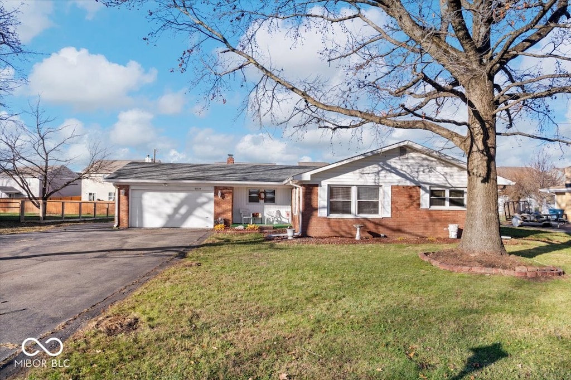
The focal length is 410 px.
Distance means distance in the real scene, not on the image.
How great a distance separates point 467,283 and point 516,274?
1564 millimetres

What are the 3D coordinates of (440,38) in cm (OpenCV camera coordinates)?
(386, -380, 1018)

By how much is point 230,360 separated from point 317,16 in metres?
9.50

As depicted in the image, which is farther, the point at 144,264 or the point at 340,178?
the point at 340,178

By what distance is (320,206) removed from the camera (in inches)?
658

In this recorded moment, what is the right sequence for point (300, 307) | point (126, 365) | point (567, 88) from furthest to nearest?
point (567, 88), point (300, 307), point (126, 365)

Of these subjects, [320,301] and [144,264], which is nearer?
[320,301]

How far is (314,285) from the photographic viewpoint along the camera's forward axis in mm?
7773

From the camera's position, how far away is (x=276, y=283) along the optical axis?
7.91 m

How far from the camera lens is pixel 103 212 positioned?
4244 cm

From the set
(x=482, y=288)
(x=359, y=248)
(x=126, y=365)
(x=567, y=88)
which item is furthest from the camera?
(x=359, y=248)

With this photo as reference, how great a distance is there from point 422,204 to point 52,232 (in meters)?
16.6

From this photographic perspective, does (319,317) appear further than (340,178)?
No

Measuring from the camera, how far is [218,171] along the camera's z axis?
23344 millimetres

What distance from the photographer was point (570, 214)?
31.0 metres

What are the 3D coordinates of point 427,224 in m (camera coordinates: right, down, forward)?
(5.93, 1.43, 16.97)

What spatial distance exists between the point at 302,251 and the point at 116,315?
24.0 ft

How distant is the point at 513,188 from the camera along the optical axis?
3622cm

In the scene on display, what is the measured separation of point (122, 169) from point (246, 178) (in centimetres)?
728

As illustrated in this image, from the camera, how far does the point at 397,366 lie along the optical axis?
4.23 metres

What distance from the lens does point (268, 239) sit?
16.0 m

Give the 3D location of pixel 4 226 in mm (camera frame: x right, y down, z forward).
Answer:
(-15306, 1991, 22219)

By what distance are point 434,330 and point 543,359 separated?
1.21 metres
